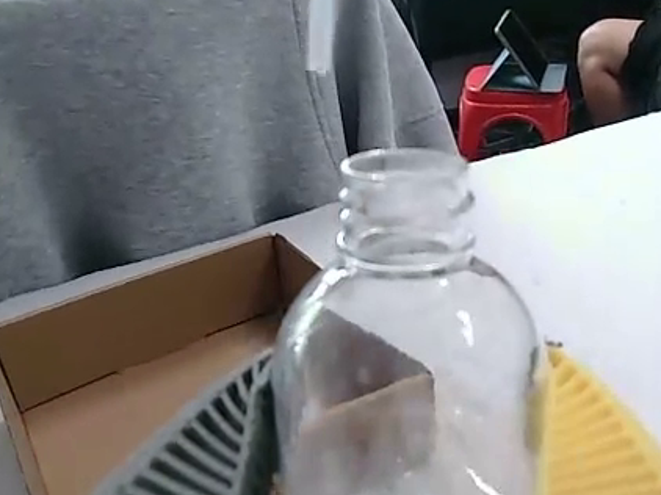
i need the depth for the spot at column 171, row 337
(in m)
0.418 m
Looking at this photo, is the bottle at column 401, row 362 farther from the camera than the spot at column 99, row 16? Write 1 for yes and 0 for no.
0
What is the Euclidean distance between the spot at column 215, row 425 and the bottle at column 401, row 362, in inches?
1.1 in
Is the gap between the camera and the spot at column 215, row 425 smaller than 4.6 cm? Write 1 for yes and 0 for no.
0
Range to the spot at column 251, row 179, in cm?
52.9 cm
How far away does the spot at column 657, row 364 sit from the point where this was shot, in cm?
35.8 cm
